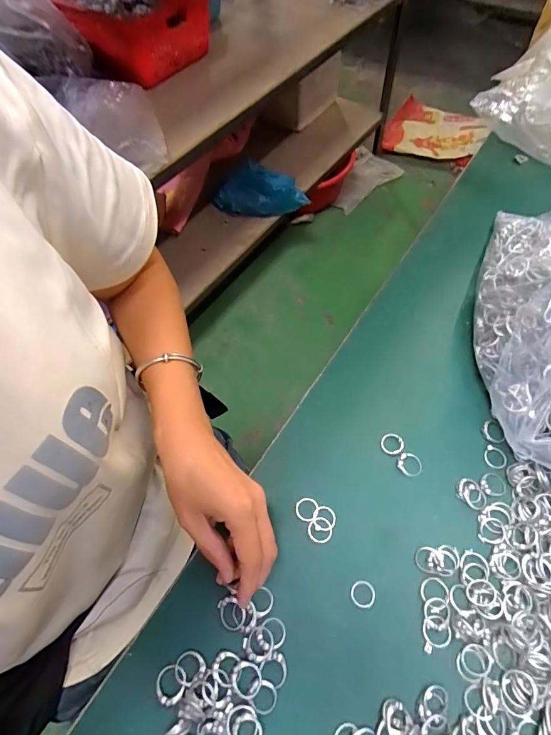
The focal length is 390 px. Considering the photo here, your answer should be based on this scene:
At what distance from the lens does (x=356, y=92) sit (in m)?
1.89

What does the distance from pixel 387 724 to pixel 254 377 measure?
991 mm

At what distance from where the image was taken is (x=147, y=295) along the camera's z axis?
35.9 centimetres

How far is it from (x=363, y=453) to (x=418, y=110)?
1.78 m

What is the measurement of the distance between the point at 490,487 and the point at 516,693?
143mm

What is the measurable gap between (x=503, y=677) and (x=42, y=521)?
330 millimetres

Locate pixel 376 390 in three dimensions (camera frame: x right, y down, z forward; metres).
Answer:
(0.104, 0.023, 0.398)

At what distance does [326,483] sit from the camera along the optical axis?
13.88 inches

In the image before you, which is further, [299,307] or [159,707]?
[299,307]

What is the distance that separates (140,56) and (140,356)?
3.025ft

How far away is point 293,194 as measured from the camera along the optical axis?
1187 millimetres

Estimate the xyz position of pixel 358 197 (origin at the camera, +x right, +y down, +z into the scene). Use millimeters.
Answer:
(313, -643, 1465)

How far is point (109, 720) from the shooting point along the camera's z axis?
0.27 meters

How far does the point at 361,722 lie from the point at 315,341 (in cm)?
105.0

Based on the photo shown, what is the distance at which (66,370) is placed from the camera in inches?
8.45

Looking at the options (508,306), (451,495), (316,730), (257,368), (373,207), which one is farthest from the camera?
(373,207)

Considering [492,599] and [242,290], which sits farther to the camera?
[242,290]

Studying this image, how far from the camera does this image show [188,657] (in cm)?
28.8

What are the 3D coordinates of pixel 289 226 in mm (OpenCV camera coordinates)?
(55, -534, 1467)

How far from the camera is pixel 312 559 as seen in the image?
12.72 inches

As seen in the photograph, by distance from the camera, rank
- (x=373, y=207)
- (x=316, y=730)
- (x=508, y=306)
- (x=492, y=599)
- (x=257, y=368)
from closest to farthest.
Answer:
(x=316, y=730)
(x=492, y=599)
(x=508, y=306)
(x=257, y=368)
(x=373, y=207)

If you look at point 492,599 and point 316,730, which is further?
point 492,599

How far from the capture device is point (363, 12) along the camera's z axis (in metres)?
1.02
